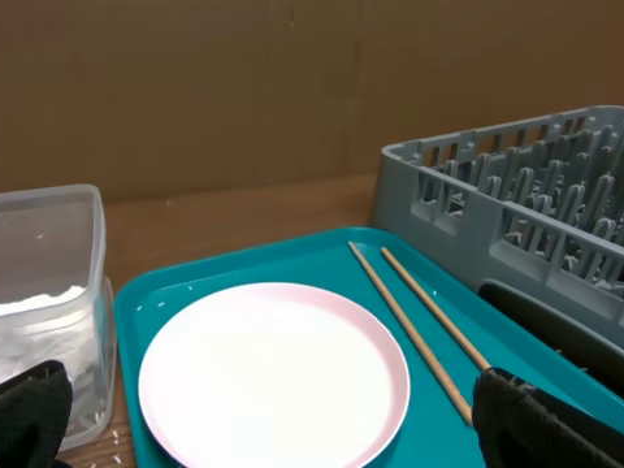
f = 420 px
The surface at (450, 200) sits 42.1cm from the camera.
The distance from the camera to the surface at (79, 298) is 22.4cm.
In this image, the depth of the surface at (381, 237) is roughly 48.0cm.
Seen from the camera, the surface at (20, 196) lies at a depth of 33.0cm.
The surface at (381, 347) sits 32.6cm from the camera.
